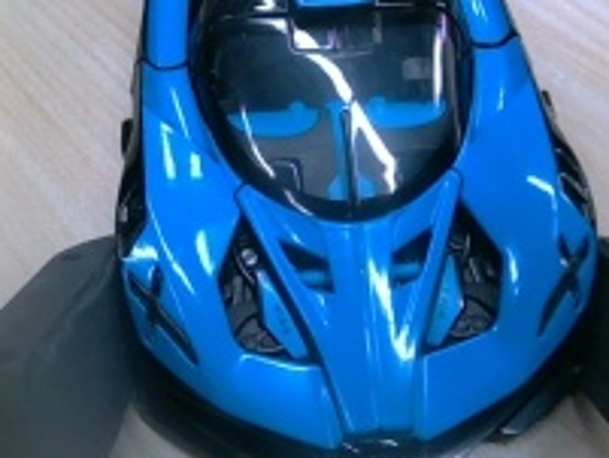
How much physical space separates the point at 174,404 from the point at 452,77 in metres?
0.064

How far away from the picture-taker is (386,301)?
89mm

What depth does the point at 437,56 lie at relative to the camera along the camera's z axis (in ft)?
0.342

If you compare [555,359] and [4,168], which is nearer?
[555,359]

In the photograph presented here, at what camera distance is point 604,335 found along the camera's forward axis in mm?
82

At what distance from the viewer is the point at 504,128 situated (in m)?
0.094

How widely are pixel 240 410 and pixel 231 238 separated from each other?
24 mm

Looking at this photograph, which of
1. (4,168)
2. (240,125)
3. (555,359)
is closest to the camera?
(555,359)

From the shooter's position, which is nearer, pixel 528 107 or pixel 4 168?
pixel 528 107

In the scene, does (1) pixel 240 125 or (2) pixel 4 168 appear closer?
(1) pixel 240 125

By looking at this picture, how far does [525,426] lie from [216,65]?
72 mm

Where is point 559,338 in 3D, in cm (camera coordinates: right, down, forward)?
(3.1, 1.3, 7.9)

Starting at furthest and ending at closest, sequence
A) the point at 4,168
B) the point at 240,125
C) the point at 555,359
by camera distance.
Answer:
1. the point at 4,168
2. the point at 240,125
3. the point at 555,359

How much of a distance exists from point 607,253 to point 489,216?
0.017 meters

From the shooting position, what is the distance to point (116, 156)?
0.413 feet

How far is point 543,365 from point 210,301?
43 mm

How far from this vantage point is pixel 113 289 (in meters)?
0.081

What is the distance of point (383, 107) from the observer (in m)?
0.101

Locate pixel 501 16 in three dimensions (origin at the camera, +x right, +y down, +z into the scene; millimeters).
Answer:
(33, -35, 111)

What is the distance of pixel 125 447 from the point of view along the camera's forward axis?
9.7cm

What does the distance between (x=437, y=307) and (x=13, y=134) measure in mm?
90

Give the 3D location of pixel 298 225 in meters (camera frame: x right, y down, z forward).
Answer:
(-0.001, 0.000, 0.093)

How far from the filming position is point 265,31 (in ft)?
0.342
